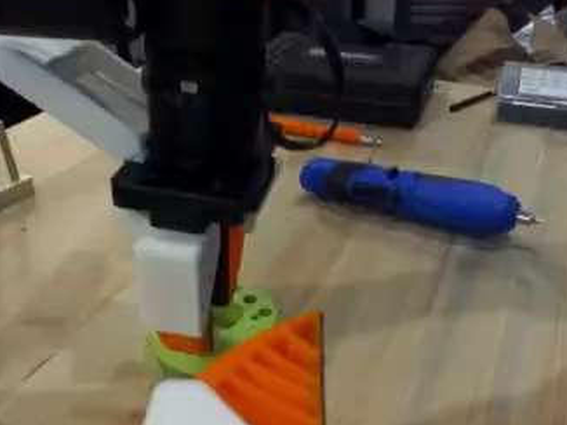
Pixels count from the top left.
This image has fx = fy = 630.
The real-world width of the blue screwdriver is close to 1.6 inches.
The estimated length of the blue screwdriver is 9.0 inches.
